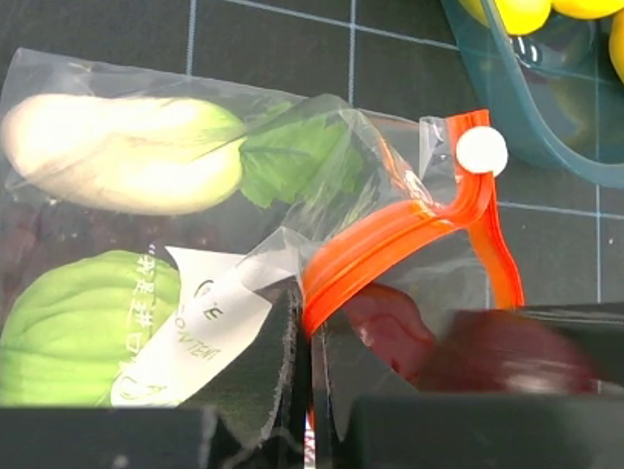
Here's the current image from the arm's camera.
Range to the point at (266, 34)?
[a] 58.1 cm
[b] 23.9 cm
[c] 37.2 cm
[c] 37.2 cm
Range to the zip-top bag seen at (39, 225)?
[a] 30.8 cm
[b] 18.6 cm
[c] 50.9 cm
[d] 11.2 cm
[a] 30.8 cm
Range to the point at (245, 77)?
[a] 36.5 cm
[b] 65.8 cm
[a] 36.5 cm
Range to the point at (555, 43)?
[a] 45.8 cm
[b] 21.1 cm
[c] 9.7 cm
[a] 45.8 cm
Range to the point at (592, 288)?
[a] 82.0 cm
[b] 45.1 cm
[b] 45.1 cm
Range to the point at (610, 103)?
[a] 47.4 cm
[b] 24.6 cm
[a] 47.4 cm
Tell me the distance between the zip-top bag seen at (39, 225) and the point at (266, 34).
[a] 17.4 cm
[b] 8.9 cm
[a] 17.4 cm
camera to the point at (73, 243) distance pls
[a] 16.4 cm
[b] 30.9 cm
[b] 30.9 cm
